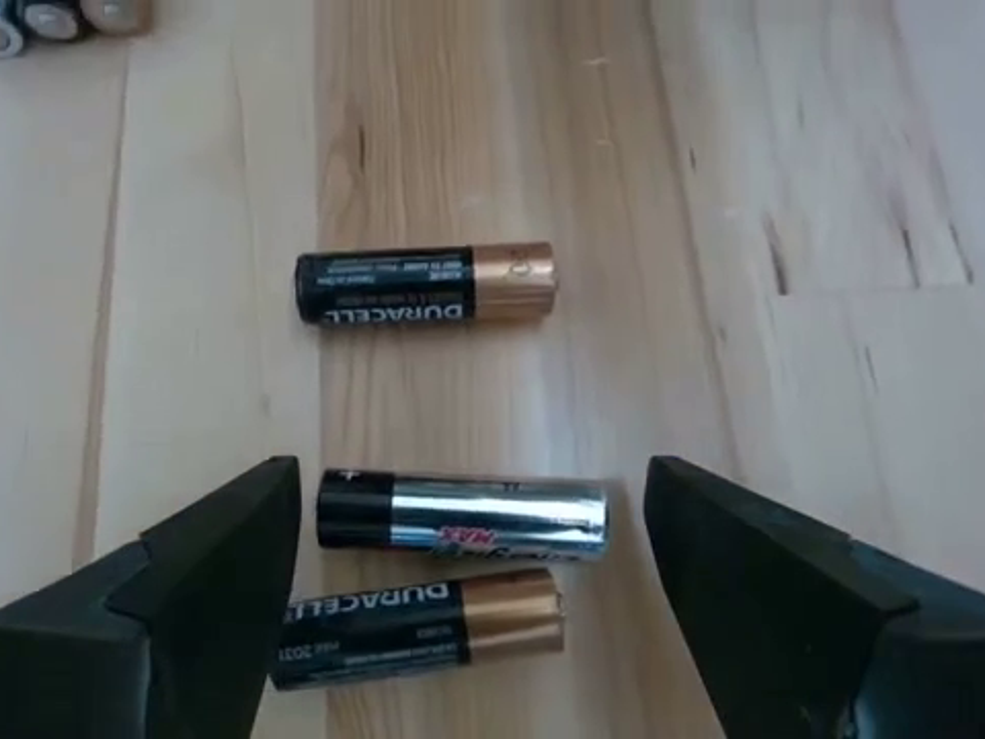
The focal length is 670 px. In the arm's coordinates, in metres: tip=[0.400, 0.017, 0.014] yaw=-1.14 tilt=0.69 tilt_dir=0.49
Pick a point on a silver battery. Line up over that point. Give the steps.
Silver battery: pixel (460, 512)
Going straight down, the gripper lands at: (472, 493)
Gap right in the picture: about -0.003 m
Gap up in the picture: about -0.003 m
Picture right, in the arm's axes = (cos(yaw), sin(yaw)) = (cos(-1.14), sin(-1.14)) = (0.418, -0.909)
Picture up, in the arm's axes = (-sin(yaw), cos(yaw)) = (0.909, 0.418)
Move = gap right * picture right + gap up * picture up = -0.003 * (0.418, -0.909) + (-0.003) * (0.909, 0.418) = (-0.004, 0.001) m
Target = tip + move = (0.400, 0.017) + (-0.004, 0.001) = (0.396, 0.018) m
Length of the move = sqrt((-0.004)^2 + 0.001^2) = 0.004 m
Lined up already (within 0.02 m)? 0.004 < 0.02, so yes
